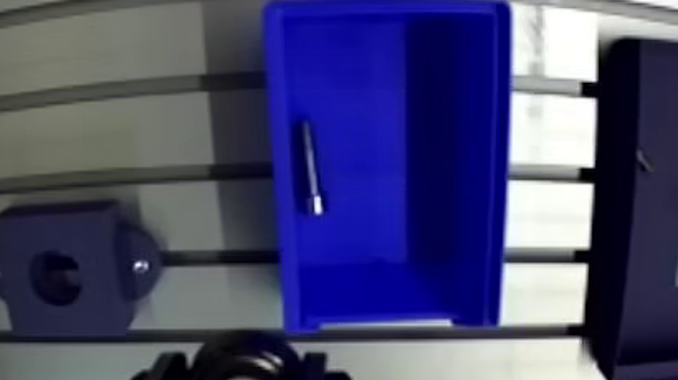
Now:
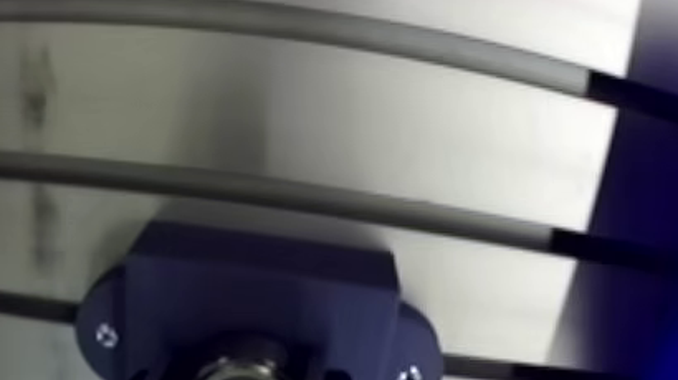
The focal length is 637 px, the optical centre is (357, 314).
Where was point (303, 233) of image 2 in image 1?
[75, 198]
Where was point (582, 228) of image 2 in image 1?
[213, 161]
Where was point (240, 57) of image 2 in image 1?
[29, 117]
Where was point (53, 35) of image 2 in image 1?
out of view
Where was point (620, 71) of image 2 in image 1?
[205, 69]
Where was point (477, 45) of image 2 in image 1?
[134, 81]
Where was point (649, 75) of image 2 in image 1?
[223, 65]
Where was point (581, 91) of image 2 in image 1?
[196, 87]
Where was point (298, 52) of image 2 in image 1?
[51, 109]
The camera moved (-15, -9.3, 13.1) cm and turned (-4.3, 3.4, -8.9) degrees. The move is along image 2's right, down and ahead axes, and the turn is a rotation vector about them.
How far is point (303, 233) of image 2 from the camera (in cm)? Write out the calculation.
Match in image 1: (75, 198)
Lens distortion: too large to triangulate
Depth ~ 18.6 cm
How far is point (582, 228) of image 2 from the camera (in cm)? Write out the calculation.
Match in image 1: (213, 161)
Lens distortion: too large to triangulate
Depth ~ 18.6 cm
